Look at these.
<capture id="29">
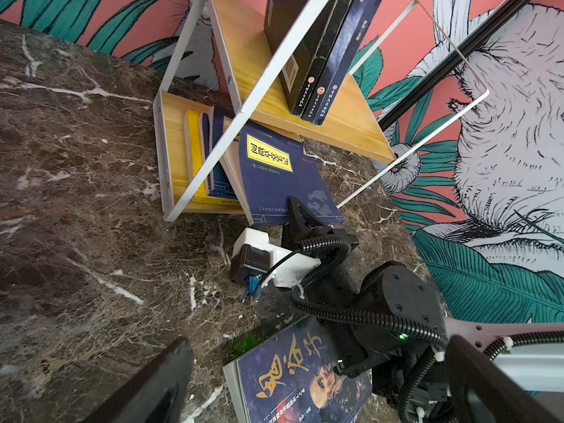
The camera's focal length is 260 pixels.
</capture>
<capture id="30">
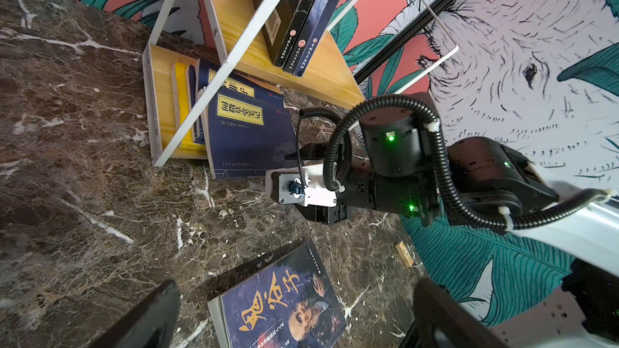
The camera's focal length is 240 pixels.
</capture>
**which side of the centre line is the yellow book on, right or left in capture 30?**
Left

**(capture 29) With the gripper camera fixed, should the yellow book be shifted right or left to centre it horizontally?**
Right

